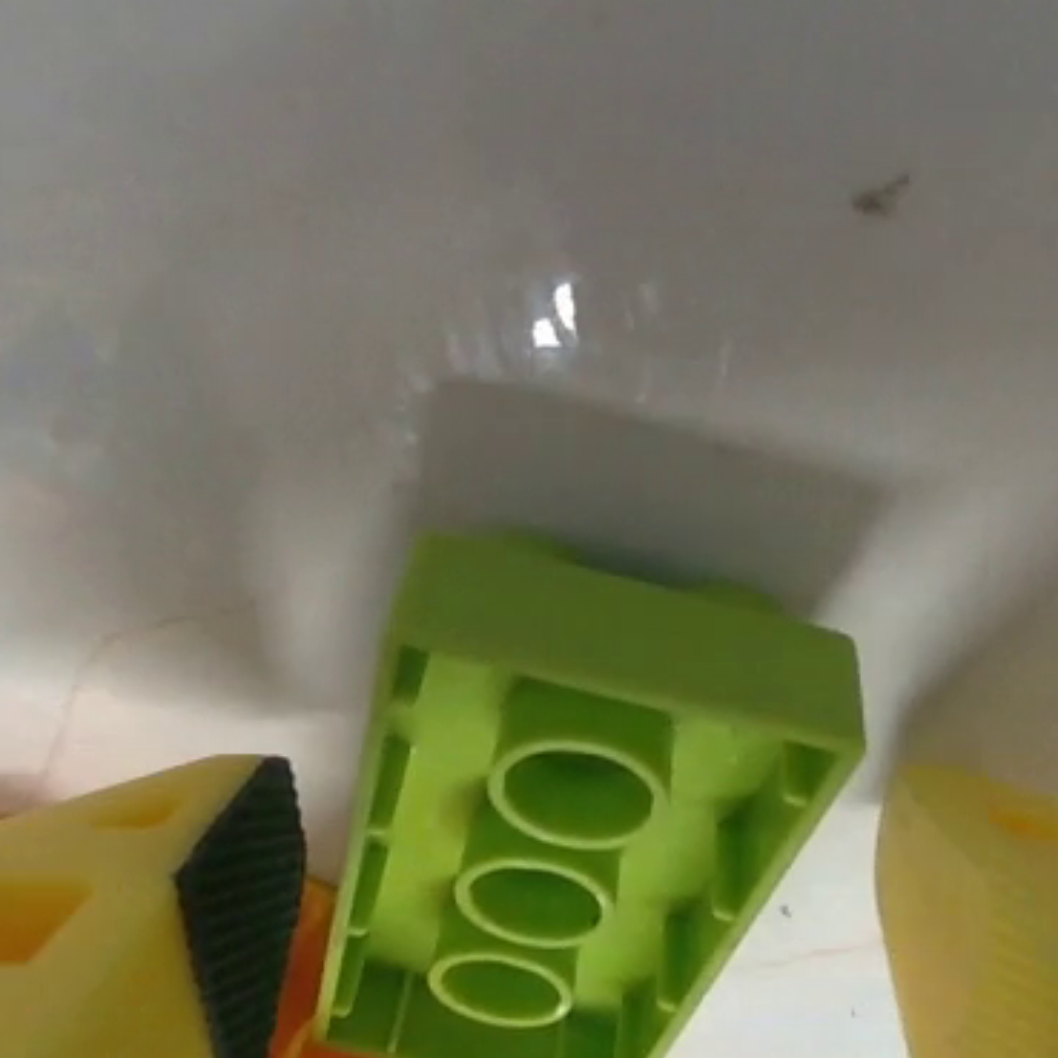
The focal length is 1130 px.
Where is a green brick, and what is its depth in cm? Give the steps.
Pixel: (606, 755)
Edges: (361, 778), (777, 875)
Size in pixels = √((777 − 361)² + (875 − 778)²) = 427 px
Real size ≈ 3.0 cm
Depth = focal length × real size ÷ size in pixels = 1130 × 3.0 ÷ 427 = 7.9 cm
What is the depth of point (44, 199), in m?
0.070
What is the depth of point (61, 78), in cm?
6.5
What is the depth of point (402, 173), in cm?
6.6
